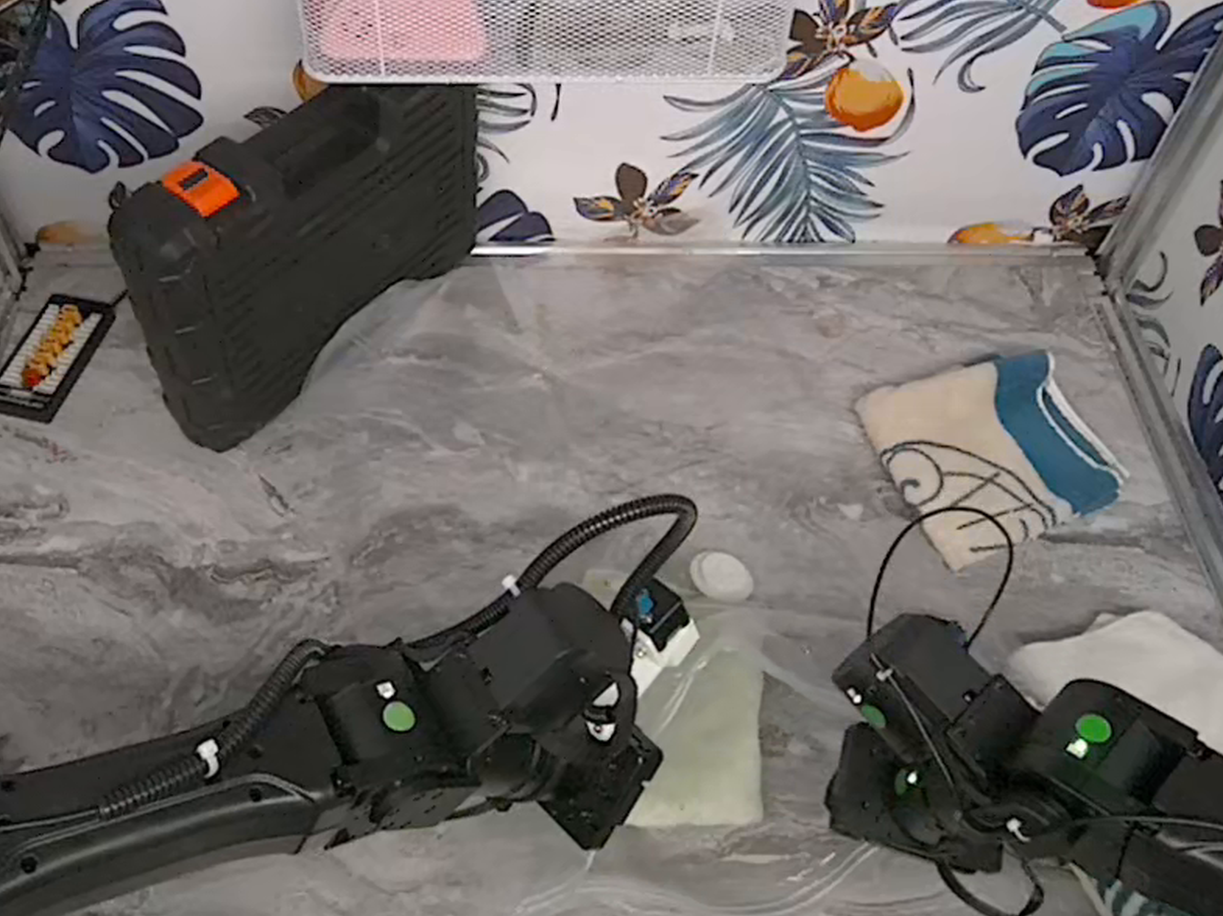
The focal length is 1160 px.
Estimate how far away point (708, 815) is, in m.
0.83
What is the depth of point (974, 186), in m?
1.22
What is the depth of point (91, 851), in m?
0.46
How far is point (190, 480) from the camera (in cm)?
106.1
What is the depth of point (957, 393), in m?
1.07
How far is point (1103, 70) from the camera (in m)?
1.09
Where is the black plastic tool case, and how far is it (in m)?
(246, 262), 0.911 m
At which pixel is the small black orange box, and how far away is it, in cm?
(41, 377), 111.1 cm
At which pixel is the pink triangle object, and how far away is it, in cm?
(410, 5), 90.9 cm
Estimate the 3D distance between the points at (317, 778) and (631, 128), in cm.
80.0
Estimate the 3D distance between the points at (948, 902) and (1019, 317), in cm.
60.3
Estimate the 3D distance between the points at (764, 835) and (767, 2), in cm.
67.3
